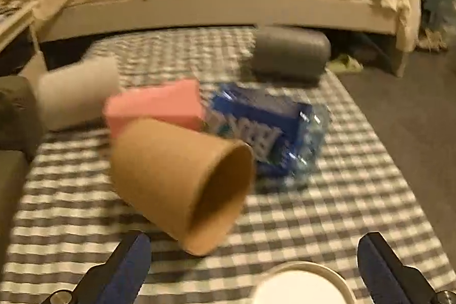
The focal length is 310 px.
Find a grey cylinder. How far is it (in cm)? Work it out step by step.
Position in the image: (291, 53)
Endpoints: (253, 47), (329, 59)
Span in the image = √((329 − 253)² + (59 − 47)²) = 77 px
Actual span ≈ 10.1 cm
Distance = focal length × actual span ÷ span in the image = 310 × 10.1 ÷ 77 = 40.7 cm
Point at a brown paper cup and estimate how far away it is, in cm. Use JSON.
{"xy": [189, 181], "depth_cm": 18.6}
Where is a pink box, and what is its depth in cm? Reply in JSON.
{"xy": [176, 103], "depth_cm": 27.9}
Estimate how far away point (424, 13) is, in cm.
256.3
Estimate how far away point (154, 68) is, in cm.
43.1
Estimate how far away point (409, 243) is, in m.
0.249
